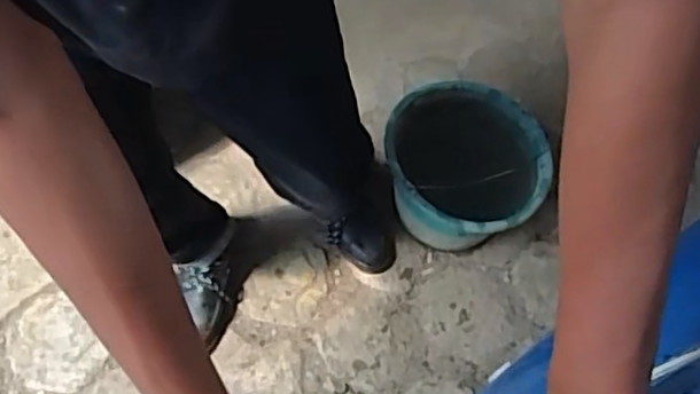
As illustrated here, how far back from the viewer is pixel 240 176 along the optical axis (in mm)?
1415

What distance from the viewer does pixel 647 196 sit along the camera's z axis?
33.8cm

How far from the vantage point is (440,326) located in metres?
1.319

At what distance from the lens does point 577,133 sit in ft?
1.150

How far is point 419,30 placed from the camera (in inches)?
64.74

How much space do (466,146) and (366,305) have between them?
348 mm

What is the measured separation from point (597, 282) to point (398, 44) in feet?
4.290

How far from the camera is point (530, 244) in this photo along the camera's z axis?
1.409 metres

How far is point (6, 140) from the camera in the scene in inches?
14.33

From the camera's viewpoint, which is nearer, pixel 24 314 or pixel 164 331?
pixel 164 331

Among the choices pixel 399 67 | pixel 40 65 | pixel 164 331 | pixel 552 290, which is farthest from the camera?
pixel 399 67

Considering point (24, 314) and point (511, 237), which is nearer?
point (24, 314)

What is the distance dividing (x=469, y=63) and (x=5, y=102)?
1.371 m

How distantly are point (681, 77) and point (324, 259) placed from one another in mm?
1090

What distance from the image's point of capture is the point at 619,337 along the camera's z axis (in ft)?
1.243

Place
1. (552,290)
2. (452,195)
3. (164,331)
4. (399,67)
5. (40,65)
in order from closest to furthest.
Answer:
(40,65)
(164,331)
(452,195)
(552,290)
(399,67)

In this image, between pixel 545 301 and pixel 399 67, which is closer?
pixel 545 301

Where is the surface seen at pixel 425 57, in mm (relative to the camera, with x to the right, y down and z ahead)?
(170, -315, 1616)

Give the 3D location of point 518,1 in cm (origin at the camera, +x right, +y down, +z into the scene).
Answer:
(40.1, -46.7, 170.7)

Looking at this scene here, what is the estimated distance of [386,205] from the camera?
1.390 metres

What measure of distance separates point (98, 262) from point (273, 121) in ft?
1.167

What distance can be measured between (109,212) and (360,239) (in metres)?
0.953

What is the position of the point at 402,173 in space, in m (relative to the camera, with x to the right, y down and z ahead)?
(0.089, -0.040, 1.223)
